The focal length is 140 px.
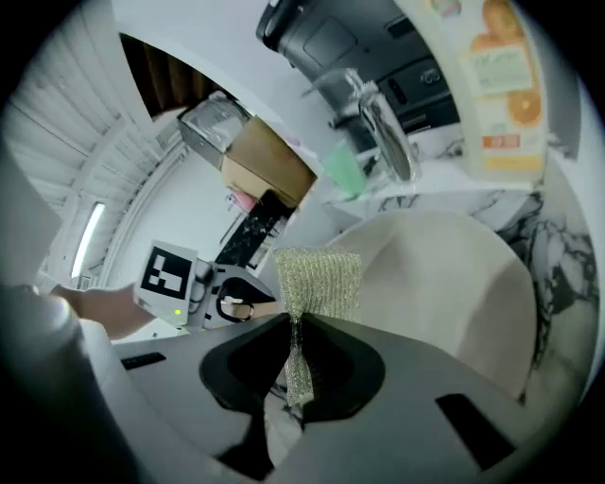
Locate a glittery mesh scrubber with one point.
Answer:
[319,285]

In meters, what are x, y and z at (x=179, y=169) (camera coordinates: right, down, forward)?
(-2.446, -1.479, 2.194)

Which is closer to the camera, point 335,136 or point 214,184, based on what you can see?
point 335,136

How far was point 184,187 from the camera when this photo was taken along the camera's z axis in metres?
2.303

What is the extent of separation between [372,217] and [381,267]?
92mm

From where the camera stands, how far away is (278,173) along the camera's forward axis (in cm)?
68.2

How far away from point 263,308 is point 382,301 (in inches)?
7.97

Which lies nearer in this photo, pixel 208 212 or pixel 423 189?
pixel 423 189

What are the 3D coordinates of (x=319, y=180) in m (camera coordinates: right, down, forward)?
(0.052, -0.164, 0.354)

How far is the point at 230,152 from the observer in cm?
55.2

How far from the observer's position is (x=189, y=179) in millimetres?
2325

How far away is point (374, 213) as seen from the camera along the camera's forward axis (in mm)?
256

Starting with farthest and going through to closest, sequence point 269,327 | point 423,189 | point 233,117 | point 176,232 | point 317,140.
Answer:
point 176,232 → point 233,117 → point 317,140 → point 423,189 → point 269,327

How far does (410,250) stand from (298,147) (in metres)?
0.297

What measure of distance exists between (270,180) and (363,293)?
0.648m

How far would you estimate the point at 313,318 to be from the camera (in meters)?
0.095

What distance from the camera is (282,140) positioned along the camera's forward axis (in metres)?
0.653

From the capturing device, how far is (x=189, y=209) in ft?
7.808
